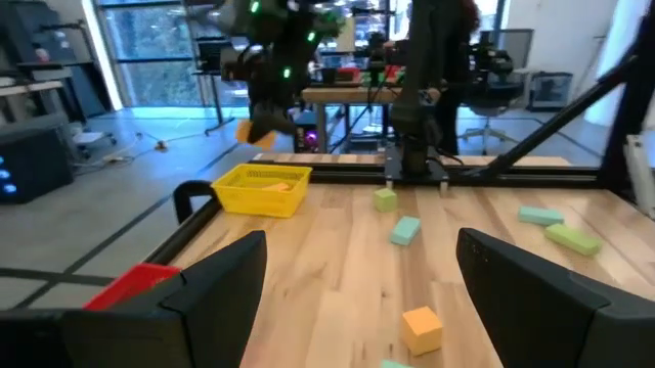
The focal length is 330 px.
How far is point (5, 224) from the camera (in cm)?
226.9
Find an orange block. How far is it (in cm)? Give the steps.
Pixel: (422, 330)
Opposite edges: (401, 336), (441, 324)
Size in pixels = sqrt((441 - 401)^2 + (336 - 324)^2) = 42 px
Physical size ≈ 4.2 cm
Depth = focal length * physical size / size in pixels = 330 * 4.2 / 42 = 33.0 cm
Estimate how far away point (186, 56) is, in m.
4.48
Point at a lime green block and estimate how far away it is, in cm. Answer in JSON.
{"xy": [565, 235], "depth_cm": 47.0}
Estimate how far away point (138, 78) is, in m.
4.63
